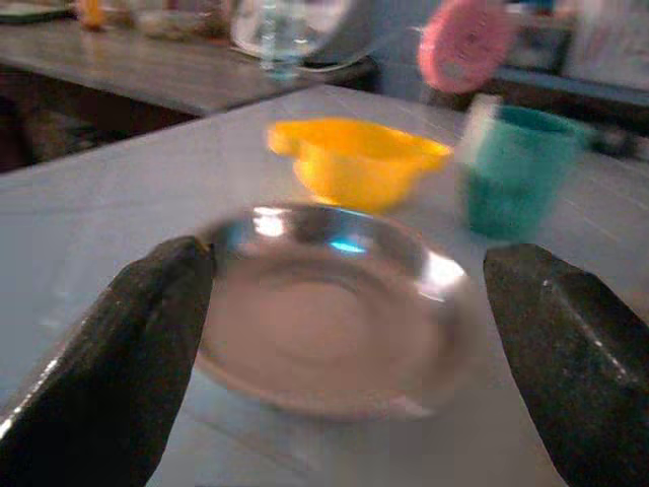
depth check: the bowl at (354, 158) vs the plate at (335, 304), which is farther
That's the bowl.
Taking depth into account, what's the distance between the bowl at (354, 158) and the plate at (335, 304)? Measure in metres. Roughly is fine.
0.12 m or so.
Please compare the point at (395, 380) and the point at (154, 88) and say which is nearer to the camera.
Going with the point at (395, 380).
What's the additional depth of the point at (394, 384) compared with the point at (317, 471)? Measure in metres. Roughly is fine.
I'd say 0.03 m.
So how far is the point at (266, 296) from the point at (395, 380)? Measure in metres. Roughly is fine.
Just about 0.09 m.
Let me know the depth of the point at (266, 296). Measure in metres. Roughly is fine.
Close to 0.23 m.
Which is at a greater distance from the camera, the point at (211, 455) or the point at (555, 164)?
The point at (555, 164), it's more distant.
